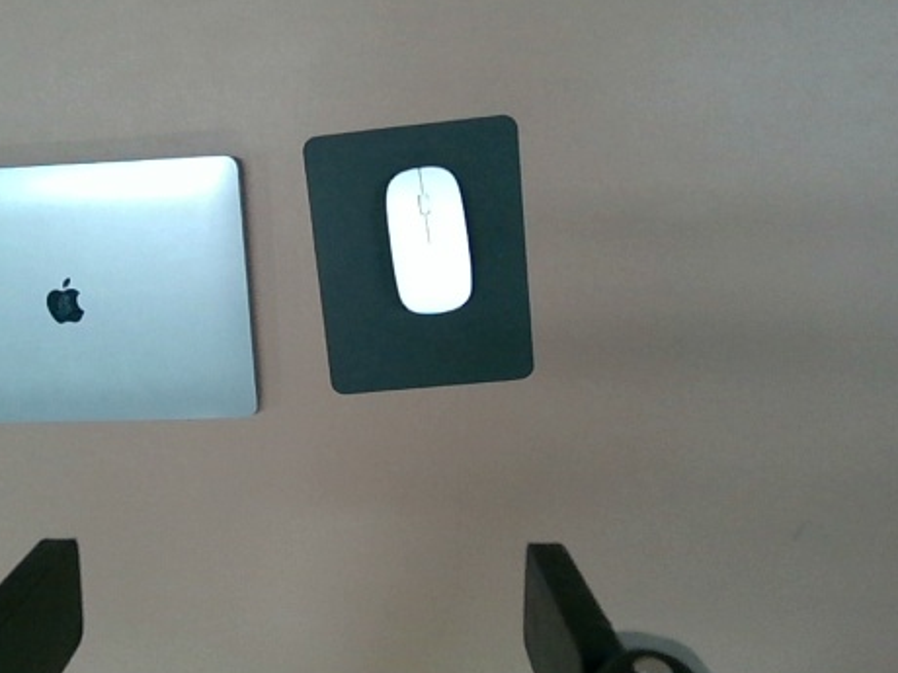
* **finger alignment to the white mouse at pixel column 428, row 231:** 0.07 meters to the right, 0.08 meters up
* **depth at the white mouse at pixel column 428, row 231:** 0.57 meters
